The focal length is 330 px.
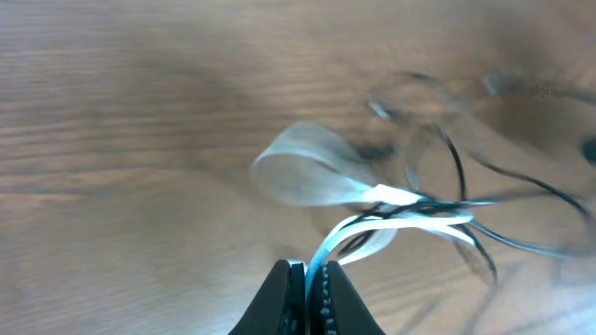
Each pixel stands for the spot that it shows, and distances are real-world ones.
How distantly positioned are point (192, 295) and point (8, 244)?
14.2 centimetres

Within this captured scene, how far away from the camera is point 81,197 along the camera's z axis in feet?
0.913

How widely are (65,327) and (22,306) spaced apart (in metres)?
0.034

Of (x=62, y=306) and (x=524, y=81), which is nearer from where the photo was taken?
(x=62, y=306)

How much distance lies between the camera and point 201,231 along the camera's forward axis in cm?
29.4

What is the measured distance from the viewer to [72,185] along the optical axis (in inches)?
10.99

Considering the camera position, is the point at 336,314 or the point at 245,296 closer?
the point at 336,314

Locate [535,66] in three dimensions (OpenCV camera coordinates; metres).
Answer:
(0.340, -0.145, 0.459)

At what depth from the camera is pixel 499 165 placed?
1.293 ft

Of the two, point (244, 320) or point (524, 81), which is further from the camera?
point (524, 81)

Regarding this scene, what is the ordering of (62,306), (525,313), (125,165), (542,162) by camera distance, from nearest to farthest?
(62,306) < (125,165) < (525,313) < (542,162)

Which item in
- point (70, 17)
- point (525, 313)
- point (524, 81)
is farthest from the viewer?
point (524, 81)

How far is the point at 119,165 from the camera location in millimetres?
292

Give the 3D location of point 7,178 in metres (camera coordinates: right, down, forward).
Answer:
(-0.230, 0.008, 0.270)

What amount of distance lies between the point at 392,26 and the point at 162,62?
27.4cm

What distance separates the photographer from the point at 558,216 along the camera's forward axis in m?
0.395

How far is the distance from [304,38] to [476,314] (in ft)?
1.136

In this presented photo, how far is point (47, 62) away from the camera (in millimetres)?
301

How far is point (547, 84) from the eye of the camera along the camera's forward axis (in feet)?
1.490

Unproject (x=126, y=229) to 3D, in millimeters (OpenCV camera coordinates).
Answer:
(-141, 51, 280)

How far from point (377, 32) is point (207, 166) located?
262 millimetres

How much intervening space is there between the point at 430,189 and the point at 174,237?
26.3 centimetres

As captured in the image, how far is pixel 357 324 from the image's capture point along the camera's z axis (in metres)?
0.062
